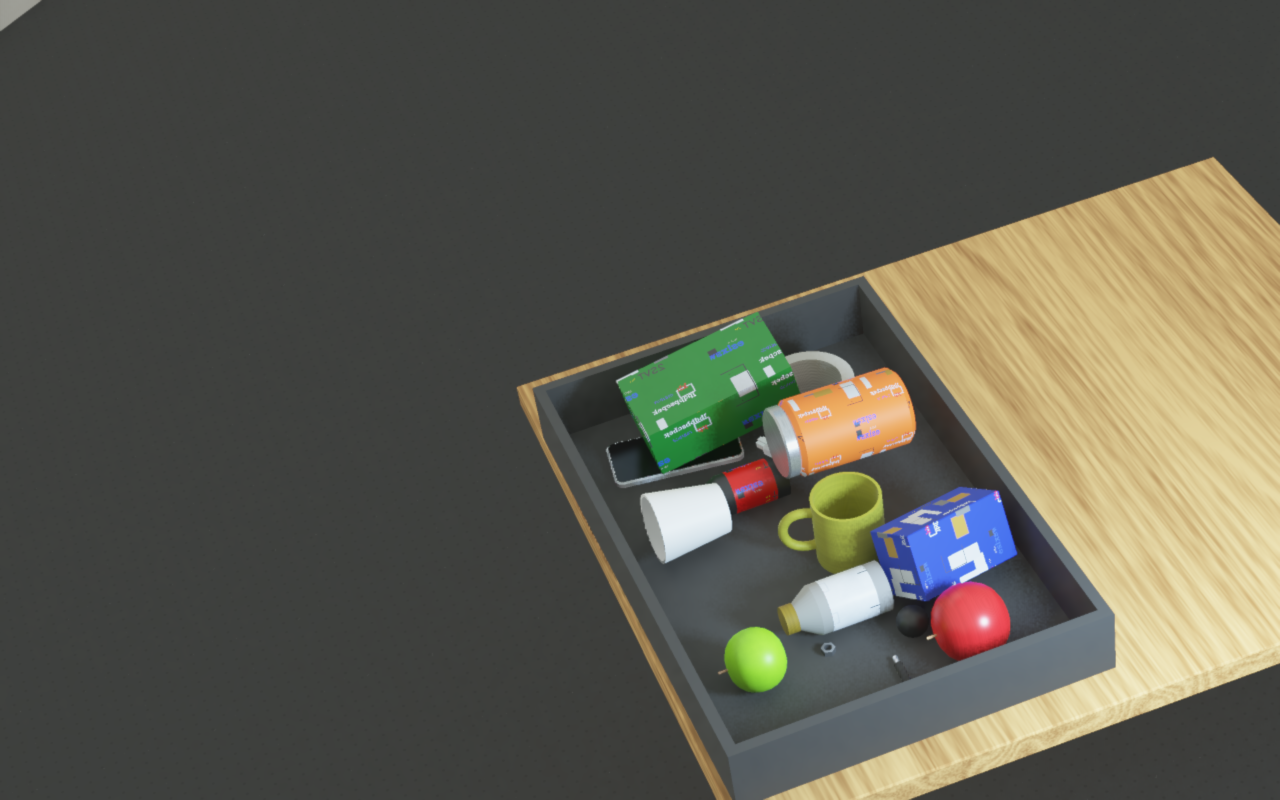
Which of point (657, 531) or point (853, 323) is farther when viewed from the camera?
point (853, 323)

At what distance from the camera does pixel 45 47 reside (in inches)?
201.39

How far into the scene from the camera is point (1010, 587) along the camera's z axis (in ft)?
8.472

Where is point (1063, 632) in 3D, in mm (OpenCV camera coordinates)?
(404, 222, 2428)

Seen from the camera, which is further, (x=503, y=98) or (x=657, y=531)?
(x=503, y=98)

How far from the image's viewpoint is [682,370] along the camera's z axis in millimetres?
2755

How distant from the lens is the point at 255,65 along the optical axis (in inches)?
194.95

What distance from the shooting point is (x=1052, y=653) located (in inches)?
96.05

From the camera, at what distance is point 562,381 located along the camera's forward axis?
281.6 cm

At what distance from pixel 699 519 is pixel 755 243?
1717 millimetres

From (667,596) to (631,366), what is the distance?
30.9 cm

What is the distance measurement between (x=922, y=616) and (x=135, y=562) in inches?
68.26

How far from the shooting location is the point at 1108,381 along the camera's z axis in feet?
9.196

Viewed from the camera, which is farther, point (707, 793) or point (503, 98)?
point (503, 98)

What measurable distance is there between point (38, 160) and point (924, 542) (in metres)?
2.753

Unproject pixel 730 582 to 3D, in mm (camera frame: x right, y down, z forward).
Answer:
(94, 190, 2644)

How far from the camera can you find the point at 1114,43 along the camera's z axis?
15.085 feet
